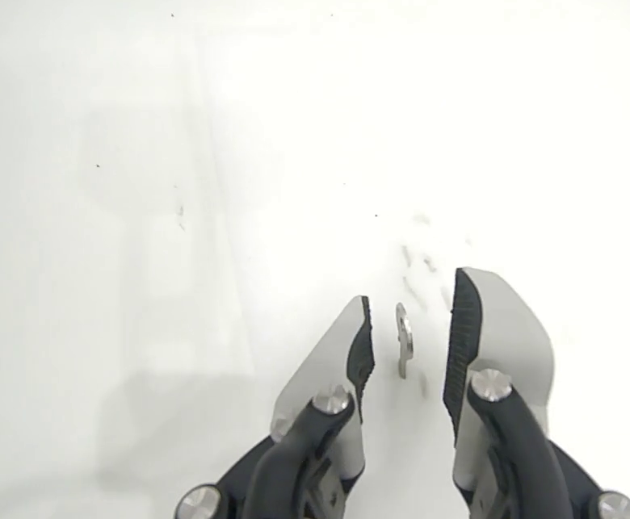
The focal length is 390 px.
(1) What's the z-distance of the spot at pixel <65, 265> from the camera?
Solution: 156 millimeters.
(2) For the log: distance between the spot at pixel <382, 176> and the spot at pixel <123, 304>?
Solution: 112 millimeters.
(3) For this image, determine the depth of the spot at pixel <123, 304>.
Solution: 151 millimeters.
